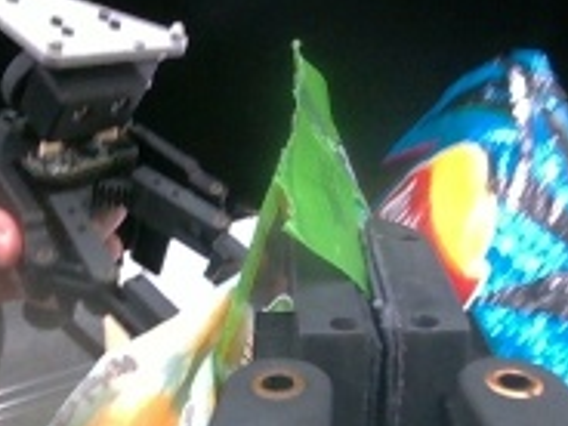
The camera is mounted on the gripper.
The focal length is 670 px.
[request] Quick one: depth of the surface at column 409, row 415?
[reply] Looks like 8.1 cm.
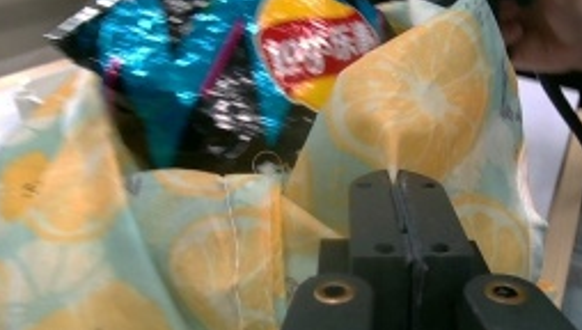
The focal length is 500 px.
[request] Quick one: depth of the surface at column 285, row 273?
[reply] Looks like 11.5 cm.
